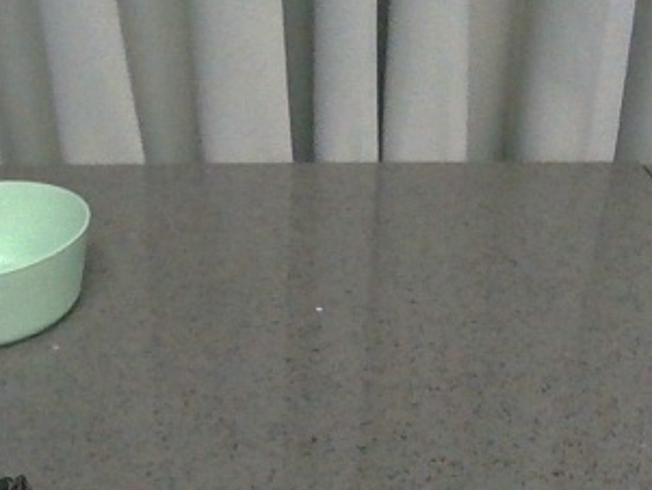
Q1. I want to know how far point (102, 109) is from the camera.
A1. 60.0 cm

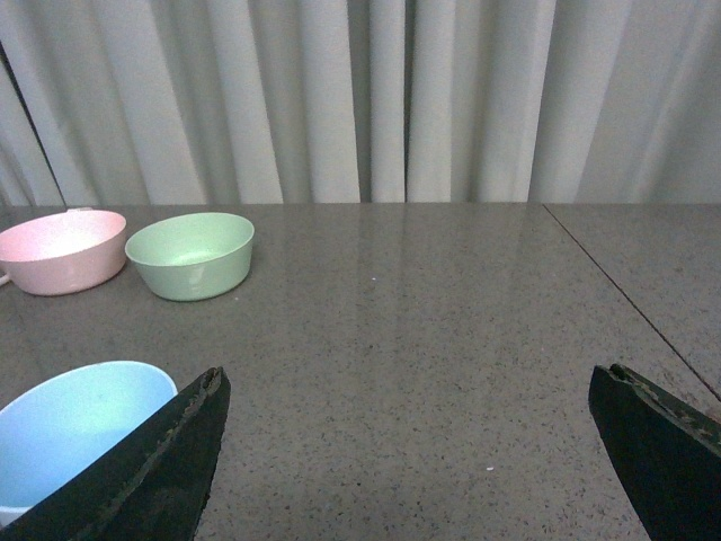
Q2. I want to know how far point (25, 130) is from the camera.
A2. 57.8 cm

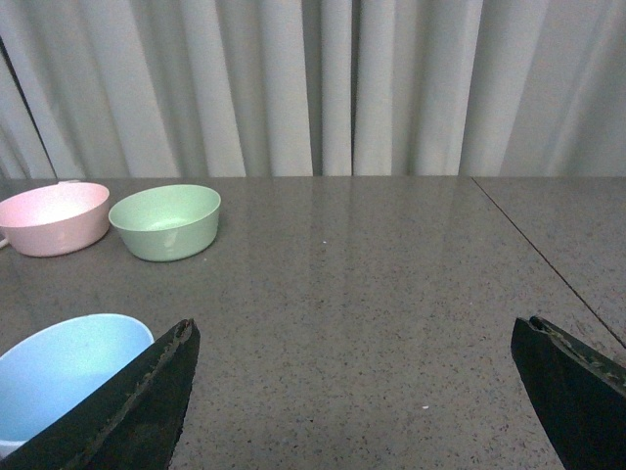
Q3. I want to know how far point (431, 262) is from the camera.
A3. 40.1 cm

